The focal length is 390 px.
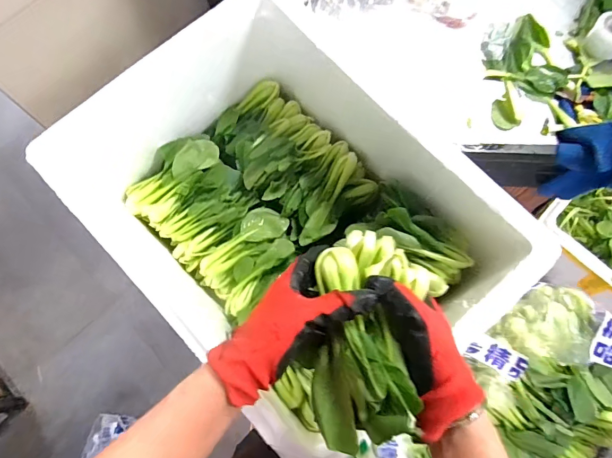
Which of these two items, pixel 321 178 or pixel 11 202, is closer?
pixel 321 178

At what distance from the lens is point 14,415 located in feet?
4.28

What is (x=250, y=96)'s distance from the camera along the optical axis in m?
0.77

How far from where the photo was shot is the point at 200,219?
2.316 ft

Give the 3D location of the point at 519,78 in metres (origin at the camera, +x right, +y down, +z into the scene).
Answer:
(0.392, -0.276, 0.740)

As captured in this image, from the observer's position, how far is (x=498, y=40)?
75.8cm

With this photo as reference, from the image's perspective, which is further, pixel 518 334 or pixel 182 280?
pixel 182 280

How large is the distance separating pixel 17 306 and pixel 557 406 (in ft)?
5.40

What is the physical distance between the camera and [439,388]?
313mm

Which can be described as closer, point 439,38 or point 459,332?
point 459,332

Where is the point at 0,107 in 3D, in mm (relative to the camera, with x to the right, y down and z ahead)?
(-1216, -479, 1586)

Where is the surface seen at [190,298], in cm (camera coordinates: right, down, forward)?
(-19.1, 11.7, 64.6)

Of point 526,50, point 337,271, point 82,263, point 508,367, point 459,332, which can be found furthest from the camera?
point 82,263

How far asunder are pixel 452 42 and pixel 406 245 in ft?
1.45

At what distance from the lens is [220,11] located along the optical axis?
24.31 inches

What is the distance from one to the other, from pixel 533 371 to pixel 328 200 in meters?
0.42

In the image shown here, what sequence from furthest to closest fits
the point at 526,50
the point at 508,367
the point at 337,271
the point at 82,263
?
1. the point at 82,263
2. the point at 526,50
3. the point at 508,367
4. the point at 337,271

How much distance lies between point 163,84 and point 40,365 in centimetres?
122.7

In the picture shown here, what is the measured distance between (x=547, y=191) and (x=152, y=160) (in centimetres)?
73.5

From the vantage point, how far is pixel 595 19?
2.533 ft

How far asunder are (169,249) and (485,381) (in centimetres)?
56.3

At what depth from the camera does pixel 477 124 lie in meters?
0.72

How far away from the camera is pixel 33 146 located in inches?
21.65
